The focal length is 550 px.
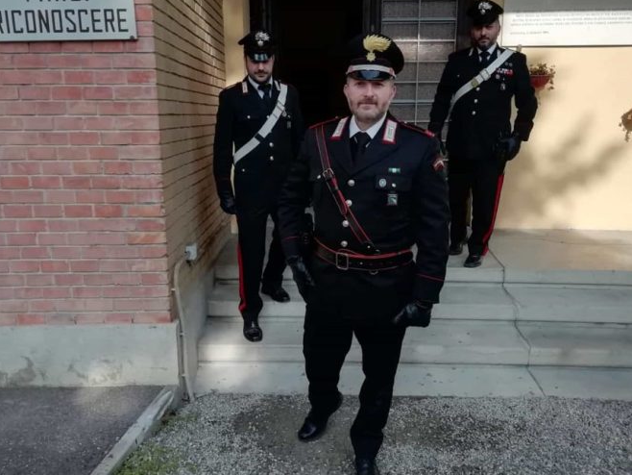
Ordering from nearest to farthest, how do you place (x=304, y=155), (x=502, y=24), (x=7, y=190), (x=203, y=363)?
(x=304, y=155)
(x=7, y=190)
(x=203, y=363)
(x=502, y=24)

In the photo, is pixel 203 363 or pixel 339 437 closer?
pixel 339 437

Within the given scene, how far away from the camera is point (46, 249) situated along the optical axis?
9.85 feet

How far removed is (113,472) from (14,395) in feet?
3.20

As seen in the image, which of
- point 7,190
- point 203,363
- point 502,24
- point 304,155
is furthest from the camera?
point 502,24

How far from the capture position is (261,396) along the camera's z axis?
3218mm

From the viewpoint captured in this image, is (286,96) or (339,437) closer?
(339,437)

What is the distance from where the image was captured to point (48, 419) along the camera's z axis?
2856 millimetres

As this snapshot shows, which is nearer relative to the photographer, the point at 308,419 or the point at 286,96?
the point at 308,419

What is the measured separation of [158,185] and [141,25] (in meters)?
0.79

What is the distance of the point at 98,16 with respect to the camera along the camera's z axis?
8.96ft

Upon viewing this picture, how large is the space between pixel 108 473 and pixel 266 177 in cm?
180

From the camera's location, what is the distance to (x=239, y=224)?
345 centimetres

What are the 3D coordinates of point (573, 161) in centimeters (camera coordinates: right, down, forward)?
(238, -70, 500)

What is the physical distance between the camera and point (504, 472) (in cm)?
252

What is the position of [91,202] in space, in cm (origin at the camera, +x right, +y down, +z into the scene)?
(-118, -18, 294)

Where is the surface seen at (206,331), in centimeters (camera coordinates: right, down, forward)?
(-71, 61, 363)

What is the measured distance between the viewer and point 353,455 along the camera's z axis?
2677 mm

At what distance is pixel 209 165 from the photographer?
4.27m

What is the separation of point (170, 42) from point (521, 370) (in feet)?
9.31

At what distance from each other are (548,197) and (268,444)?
3.65 metres

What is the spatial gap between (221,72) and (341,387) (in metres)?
2.95

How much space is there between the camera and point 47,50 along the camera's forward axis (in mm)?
2785
